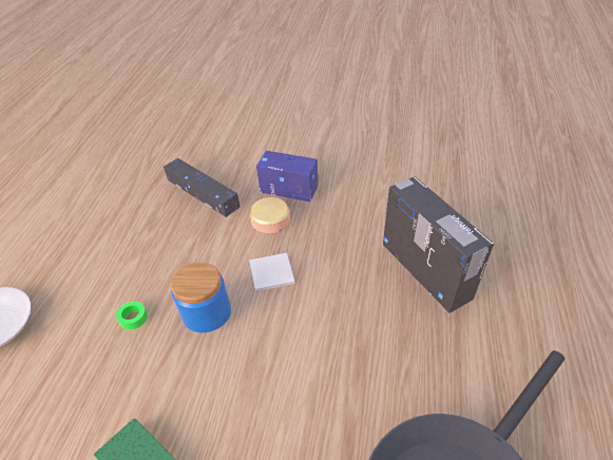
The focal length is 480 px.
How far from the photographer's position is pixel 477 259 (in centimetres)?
77.4

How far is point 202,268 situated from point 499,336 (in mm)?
537

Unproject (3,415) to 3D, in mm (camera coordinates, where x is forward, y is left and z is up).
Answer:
(762, 481, -295)

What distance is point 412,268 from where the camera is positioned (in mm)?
919

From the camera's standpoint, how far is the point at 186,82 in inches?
59.06

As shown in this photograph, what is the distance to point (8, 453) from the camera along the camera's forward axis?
718 millimetres

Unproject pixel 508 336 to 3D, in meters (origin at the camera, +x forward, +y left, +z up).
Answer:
(0.820, -0.358, -0.189)

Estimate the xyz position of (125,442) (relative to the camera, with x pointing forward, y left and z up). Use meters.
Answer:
(0.691, 0.266, -0.312)

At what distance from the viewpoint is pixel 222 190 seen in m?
1.068

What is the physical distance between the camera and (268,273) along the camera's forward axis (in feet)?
3.071

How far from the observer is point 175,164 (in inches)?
44.97

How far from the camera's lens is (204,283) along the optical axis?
0.806 meters

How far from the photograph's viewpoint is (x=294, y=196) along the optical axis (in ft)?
3.598
